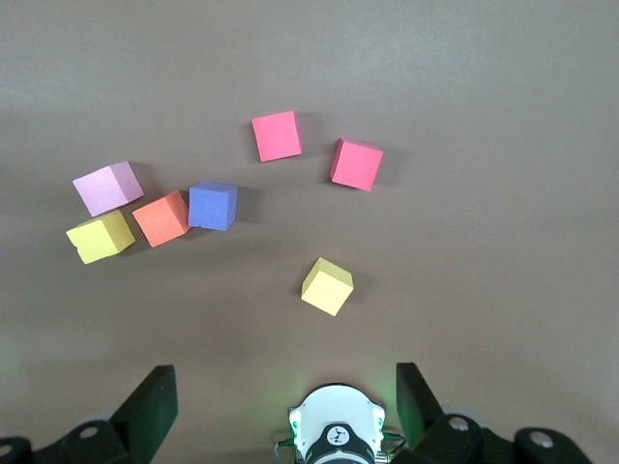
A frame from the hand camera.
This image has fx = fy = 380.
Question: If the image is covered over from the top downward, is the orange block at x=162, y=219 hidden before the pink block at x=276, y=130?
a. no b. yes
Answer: a

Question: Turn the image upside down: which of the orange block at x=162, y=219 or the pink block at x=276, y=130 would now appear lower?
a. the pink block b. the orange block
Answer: a

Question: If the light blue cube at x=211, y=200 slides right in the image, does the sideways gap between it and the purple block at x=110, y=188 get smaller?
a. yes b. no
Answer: b

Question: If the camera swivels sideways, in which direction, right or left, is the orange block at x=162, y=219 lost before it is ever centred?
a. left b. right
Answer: b

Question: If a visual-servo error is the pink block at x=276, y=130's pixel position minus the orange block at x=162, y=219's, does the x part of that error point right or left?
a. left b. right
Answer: b

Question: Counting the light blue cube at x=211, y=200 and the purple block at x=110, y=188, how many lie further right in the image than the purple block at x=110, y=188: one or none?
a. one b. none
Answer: a

